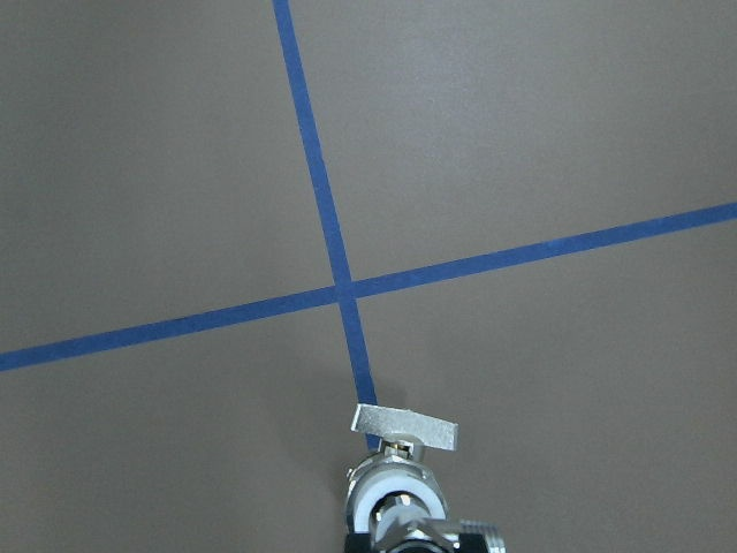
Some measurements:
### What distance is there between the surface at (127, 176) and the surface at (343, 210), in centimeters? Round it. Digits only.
13

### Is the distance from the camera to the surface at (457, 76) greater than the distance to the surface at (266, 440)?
yes

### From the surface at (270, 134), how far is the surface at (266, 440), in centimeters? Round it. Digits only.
18

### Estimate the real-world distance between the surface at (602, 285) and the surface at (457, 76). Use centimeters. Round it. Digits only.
16

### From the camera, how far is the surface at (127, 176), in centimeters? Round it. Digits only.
32

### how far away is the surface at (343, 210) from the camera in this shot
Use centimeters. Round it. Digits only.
32

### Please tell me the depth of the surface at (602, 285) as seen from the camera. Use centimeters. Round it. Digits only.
31

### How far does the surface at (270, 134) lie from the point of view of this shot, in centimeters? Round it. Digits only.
33

